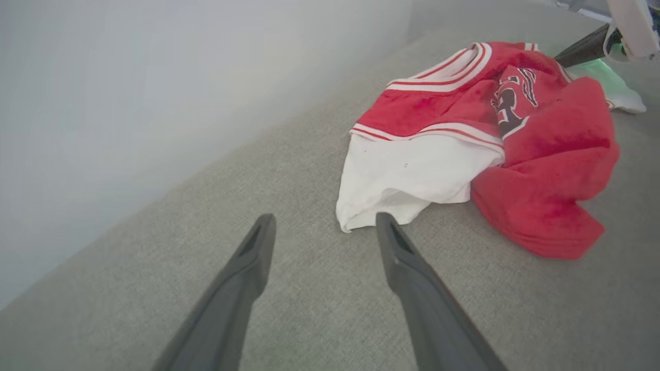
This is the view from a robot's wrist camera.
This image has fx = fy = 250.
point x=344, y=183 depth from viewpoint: 10 inches
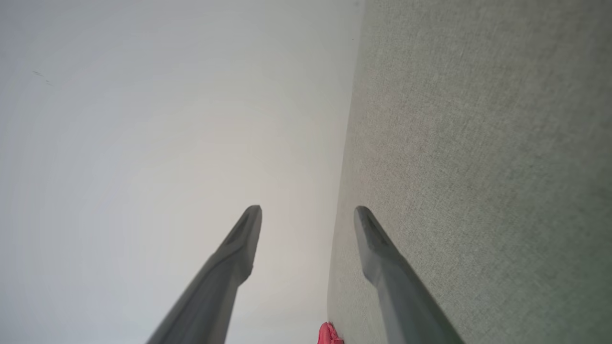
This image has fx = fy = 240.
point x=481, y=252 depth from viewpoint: 5 inches
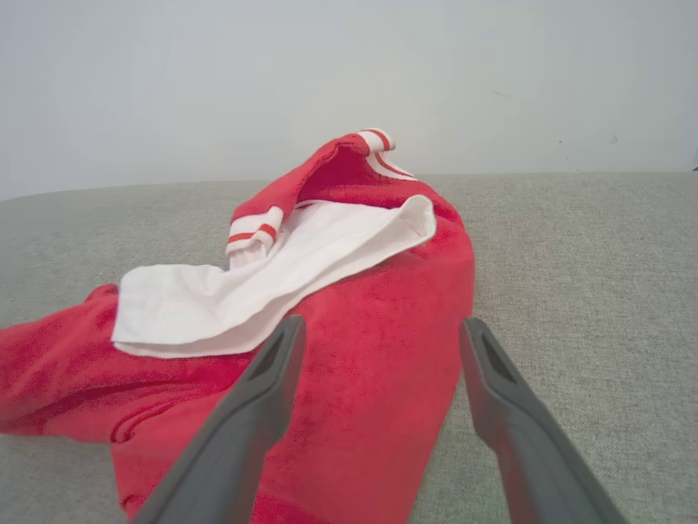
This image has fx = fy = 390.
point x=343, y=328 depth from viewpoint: 5 inches
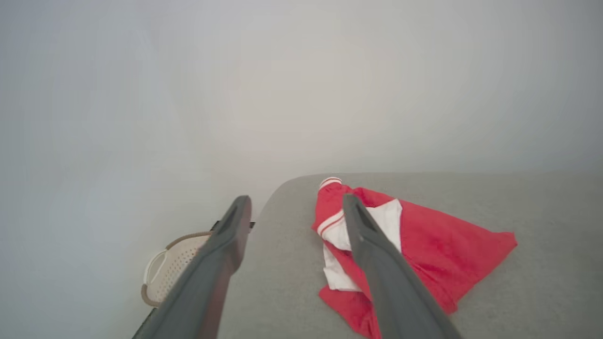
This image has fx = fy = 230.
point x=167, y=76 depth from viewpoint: 27 inches
